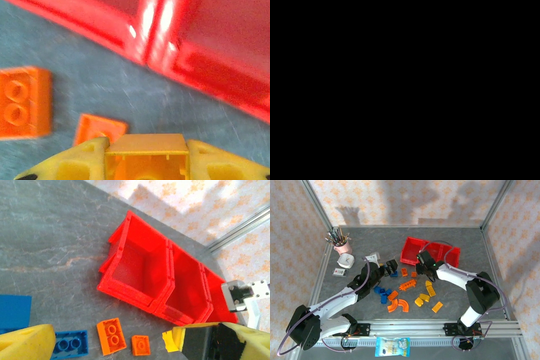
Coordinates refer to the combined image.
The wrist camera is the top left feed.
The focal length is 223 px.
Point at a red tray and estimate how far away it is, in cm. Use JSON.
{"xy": [154, 47], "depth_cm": 12.4}
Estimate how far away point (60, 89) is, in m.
0.173
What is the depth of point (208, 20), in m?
0.165
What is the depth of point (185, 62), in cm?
12.4
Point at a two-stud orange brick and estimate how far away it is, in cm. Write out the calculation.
Location: (20, 103)
Opposite edges: (21, 67), (21, 138)
Span in the image = 138 − 67 = 71 px
Physical span ≈ 4.8 cm
Depth = focal length × physical span / span in the image = 223 × 4.8 / 71 = 15.1 cm
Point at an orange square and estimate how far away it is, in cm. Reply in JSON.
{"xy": [100, 131], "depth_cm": 15.4}
